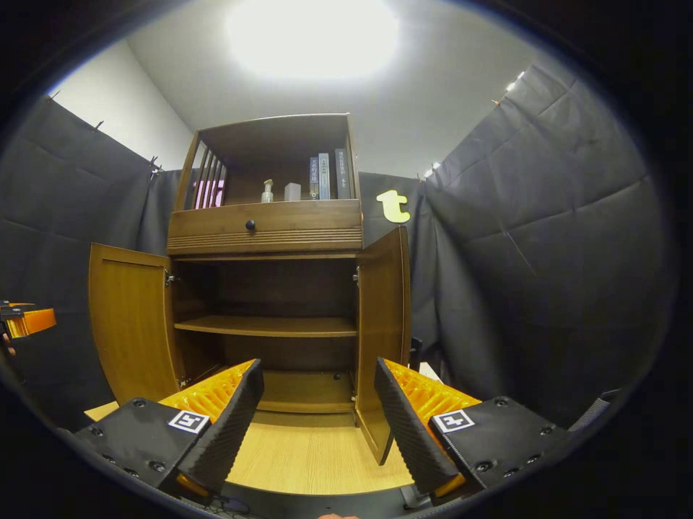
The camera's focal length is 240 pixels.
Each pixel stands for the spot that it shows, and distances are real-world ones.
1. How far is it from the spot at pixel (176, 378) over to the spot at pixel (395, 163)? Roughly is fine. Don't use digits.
One hundred eighty-six centimetres.
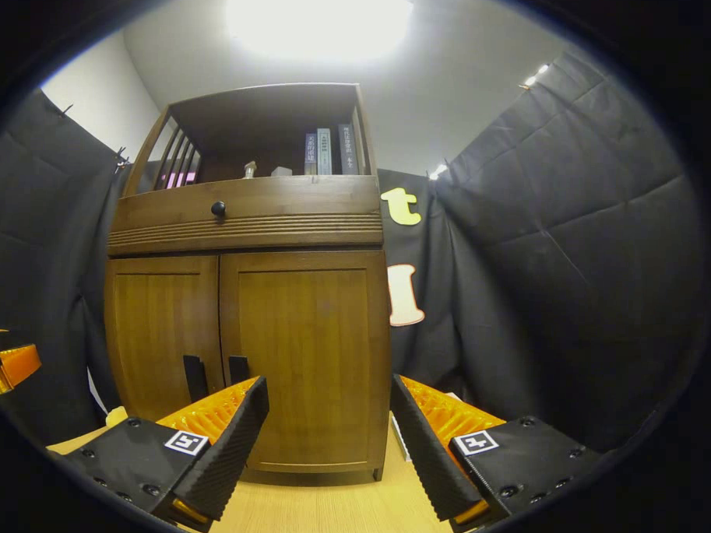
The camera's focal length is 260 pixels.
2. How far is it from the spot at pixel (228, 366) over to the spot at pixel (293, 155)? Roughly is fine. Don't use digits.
Seventy-three centimetres.
